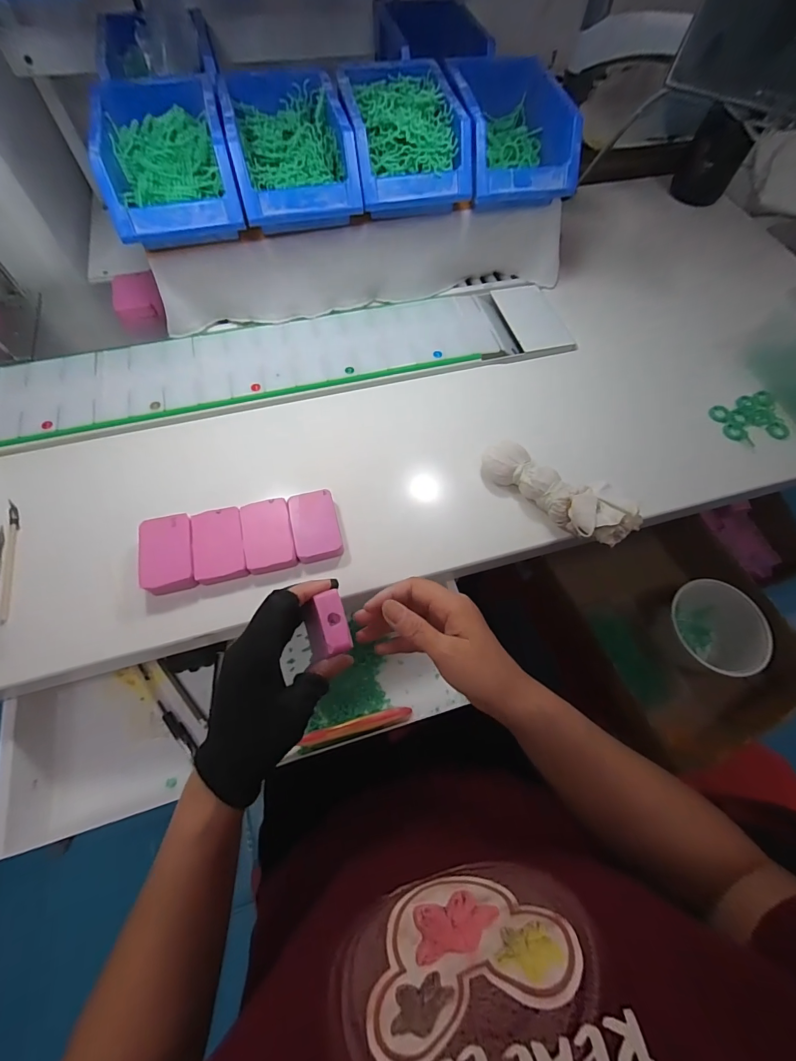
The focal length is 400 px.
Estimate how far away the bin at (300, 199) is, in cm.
44.9
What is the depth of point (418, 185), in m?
0.43
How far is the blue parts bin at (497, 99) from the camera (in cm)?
48.5
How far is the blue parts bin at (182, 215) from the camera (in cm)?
43.0
